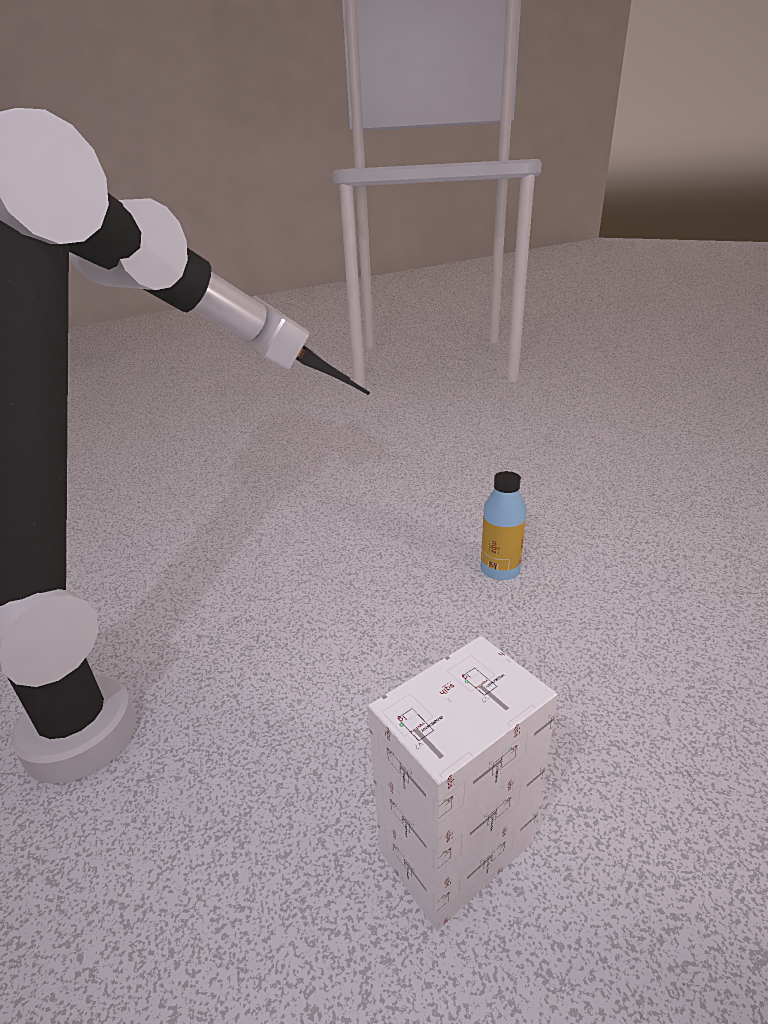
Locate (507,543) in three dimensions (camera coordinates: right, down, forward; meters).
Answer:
(0.146, 0.037, 0.650)

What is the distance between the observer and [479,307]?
2171 millimetres

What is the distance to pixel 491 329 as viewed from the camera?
165.8cm

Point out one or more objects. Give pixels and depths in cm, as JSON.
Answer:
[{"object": "box", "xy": [459, 773], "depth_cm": 29.0}]

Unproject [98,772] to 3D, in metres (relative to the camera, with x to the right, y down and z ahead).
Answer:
(-0.246, 0.224, 0.474)

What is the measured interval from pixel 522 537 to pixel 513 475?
7.8cm

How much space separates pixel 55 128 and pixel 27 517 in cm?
24.9

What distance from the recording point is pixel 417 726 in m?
0.311

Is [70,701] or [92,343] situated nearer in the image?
[70,701]

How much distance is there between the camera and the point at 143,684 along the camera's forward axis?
0.557m

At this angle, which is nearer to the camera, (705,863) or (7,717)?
(705,863)

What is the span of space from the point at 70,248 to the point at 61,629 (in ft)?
0.943

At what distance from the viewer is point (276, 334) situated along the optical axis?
574 millimetres

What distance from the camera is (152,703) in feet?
1.758

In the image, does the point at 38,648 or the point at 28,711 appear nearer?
the point at 38,648

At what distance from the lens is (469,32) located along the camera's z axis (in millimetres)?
1320

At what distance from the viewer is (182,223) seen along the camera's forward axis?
2328 millimetres

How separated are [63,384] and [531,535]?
22.90 inches
